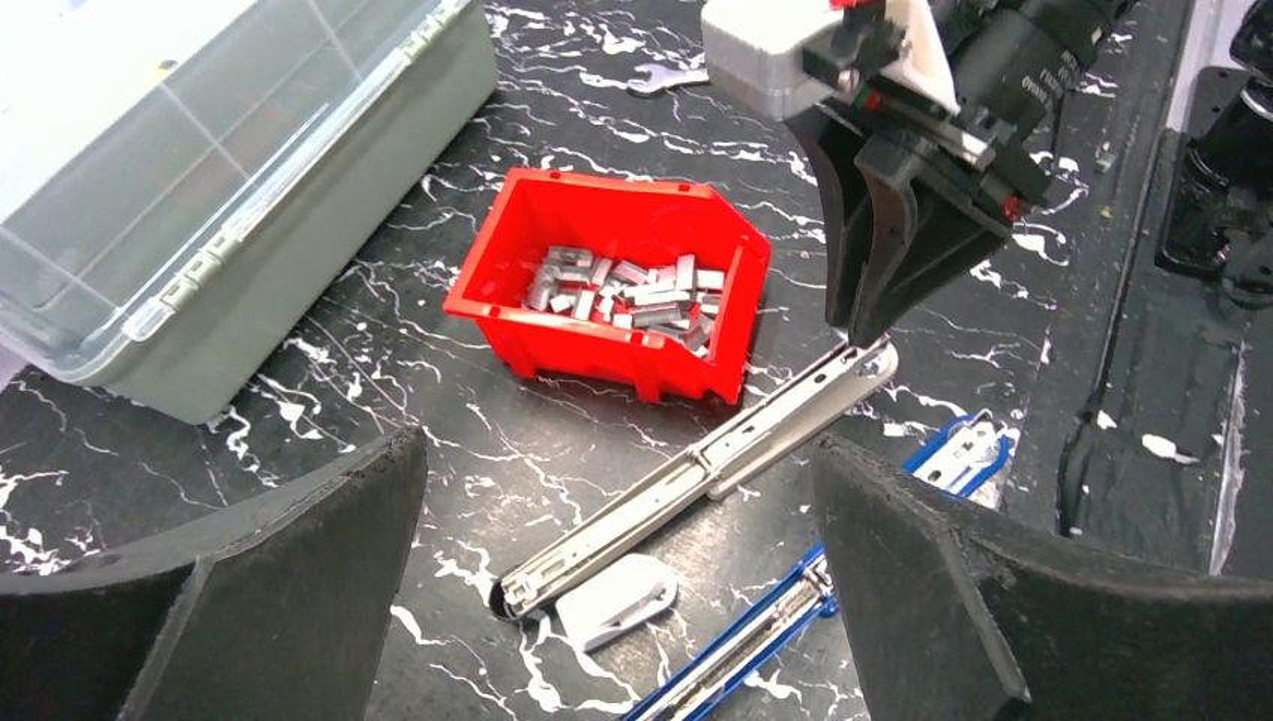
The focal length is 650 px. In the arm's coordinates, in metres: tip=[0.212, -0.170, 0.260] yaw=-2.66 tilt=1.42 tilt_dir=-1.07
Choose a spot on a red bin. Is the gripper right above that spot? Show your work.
Red bin: at (638, 221)
Going straight down, the gripper lands at: (682, 625)
Error right in the picture ≈ -0.015 m
Error up in the picture ≈ 0.253 m
Picture right, in the arm's axes = (cos(yaw), sin(yaw)) = (cos(-2.66), sin(-2.66)) = (-0.886, -0.463)
Picture up, in the arm's axes = (-sin(yaw), cos(yaw)) = (0.463, -0.886)
Move = error right × picture right + error up × picture up = -0.015 × (-0.886, -0.463) + 0.253 × (0.463, -0.886) = (0.130, -0.217) m
Goal = tip + move = (0.212, -0.170) + (0.130, -0.217) = (0.342, -0.387) m
Length of the move = √(0.130² + (-0.217)²) = 0.253 m
Lined up (within 0.02 m)? 0.253 ≥ 0.02, so no
